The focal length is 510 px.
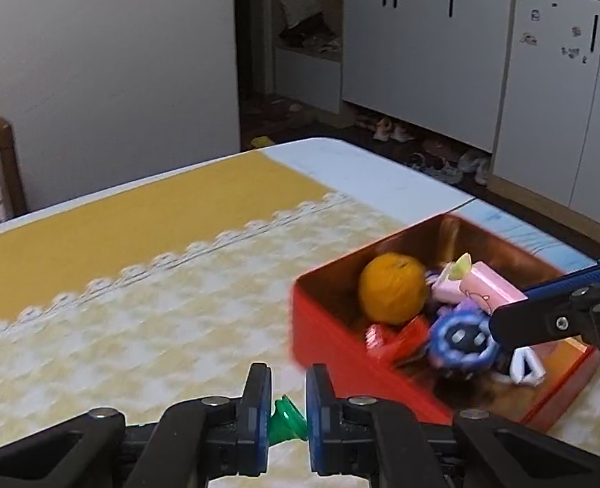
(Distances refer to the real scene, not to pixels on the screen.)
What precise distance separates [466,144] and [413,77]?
1.372ft

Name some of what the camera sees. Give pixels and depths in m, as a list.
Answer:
- pink radish-shaped toy [483,285]: 0.213 m
- red tin box [340,338]: 0.314 m
- blue round toy [464,340]: 0.325 m

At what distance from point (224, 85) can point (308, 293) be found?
119.5 centimetres

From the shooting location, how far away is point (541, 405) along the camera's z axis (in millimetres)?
260

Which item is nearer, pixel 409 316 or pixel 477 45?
pixel 409 316

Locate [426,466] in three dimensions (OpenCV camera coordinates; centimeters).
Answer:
(2.0, 3.5, 7.4)

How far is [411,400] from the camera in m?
0.272

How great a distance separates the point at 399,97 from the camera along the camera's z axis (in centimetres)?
251.7

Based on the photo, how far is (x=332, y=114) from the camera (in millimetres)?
2936

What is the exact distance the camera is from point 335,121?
9.636ft

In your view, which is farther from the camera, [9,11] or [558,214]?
[558,214]

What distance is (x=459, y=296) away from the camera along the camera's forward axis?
38.9cm

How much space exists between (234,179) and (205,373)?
0.323m

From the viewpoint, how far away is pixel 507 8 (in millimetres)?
1863

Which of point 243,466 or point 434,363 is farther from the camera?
point 434,363

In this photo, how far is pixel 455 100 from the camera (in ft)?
7.381

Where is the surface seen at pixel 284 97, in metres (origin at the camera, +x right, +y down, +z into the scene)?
(-0.099, -0.940, 3.212)

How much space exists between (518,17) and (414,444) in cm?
219.7
